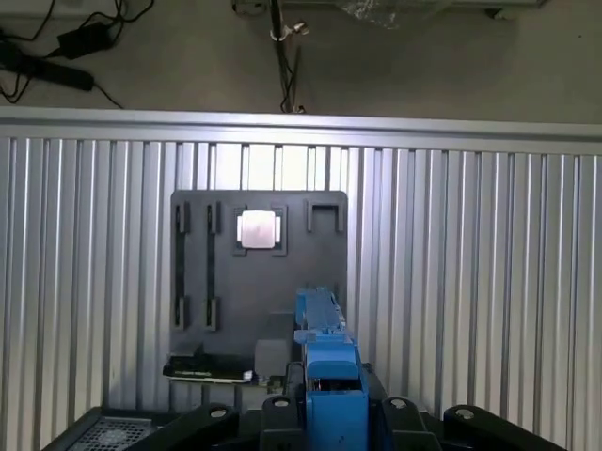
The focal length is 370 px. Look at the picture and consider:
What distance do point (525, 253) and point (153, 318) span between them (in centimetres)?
44.9

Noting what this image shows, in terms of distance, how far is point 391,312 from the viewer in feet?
1.437

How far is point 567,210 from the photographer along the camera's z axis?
44.0 centimetres

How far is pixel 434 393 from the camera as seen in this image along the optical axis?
436 millimetres

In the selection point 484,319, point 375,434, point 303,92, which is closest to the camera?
point 375,434

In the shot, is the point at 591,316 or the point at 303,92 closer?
the point at 591,316

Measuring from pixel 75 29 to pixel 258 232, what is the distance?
1332 mm

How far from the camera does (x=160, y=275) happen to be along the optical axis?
1.434ft

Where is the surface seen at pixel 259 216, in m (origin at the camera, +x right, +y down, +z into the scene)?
(-0.046, -0.015, 0.416)

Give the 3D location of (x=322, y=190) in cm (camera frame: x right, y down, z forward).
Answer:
(2.6, -4.7, 43.8)

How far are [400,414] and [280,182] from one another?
35.6 cm

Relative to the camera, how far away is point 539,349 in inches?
17.28

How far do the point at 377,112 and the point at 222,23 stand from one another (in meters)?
0.635

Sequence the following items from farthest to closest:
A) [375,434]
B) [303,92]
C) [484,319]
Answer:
[303,92]
[484,319]
[375,434]

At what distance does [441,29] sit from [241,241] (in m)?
1.299

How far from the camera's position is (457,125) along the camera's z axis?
0.440 meters

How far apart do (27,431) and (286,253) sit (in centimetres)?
37.8

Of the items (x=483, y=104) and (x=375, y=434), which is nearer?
(x=375, y=434)

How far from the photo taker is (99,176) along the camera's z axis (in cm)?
43.8

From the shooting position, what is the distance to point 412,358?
0.435 m

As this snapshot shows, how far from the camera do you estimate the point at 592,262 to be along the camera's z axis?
1.439ft

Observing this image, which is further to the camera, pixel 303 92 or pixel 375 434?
pixel 303 92

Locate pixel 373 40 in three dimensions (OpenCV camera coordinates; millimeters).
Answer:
(262, -675, 1311)
